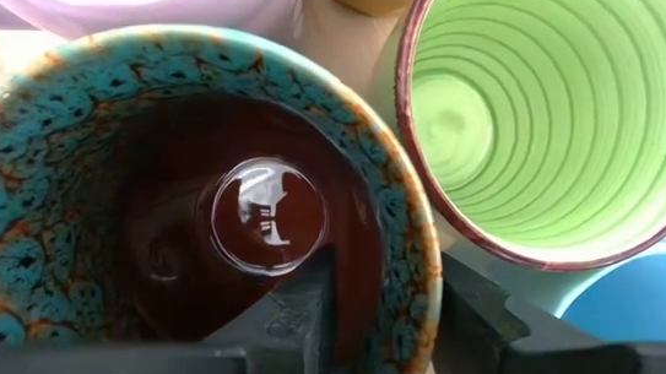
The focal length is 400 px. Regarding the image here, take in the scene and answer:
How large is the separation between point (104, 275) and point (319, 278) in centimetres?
7.6

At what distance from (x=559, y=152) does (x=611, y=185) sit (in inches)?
1.05

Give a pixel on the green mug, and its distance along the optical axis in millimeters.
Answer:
[566, 103], 138 millimeters

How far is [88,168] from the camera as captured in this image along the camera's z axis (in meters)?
0.105

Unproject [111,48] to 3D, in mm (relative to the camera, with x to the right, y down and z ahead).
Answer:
(-38, -24, 68)

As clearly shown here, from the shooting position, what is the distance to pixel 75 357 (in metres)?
0.035

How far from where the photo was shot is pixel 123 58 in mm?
73

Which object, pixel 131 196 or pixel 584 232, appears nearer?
pixel 584 232

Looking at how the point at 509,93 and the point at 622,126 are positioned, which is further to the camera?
the point at 509,93

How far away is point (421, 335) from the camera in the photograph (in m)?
0.072

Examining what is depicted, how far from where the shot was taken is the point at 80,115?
0.086 meters

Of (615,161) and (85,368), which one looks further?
(615,161)

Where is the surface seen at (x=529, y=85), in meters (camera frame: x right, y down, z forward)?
(0.076, -0.039, 0.151)

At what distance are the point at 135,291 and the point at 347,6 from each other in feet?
0.501

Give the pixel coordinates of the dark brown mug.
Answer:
(187, 226)

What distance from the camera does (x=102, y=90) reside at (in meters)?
0.081

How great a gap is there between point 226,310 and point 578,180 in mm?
131

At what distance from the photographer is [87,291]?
111 mm

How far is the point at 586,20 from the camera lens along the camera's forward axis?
0.117m
